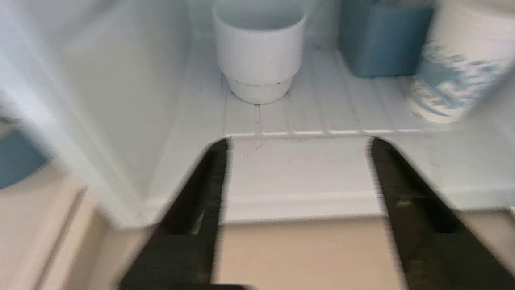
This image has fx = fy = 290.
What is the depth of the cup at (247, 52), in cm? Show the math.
Actual span ~ 7.6 cm
Edge pixels: (216, 52), (302, 52)
Apparent span = 302 - 216 = 86 px
Distance = focal length * actual span / apparent span = 290 * 7.6 / 86 = 25.6 cm
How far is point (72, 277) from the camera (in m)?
0.207
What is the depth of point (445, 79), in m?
0.231
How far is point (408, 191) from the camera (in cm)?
9.1
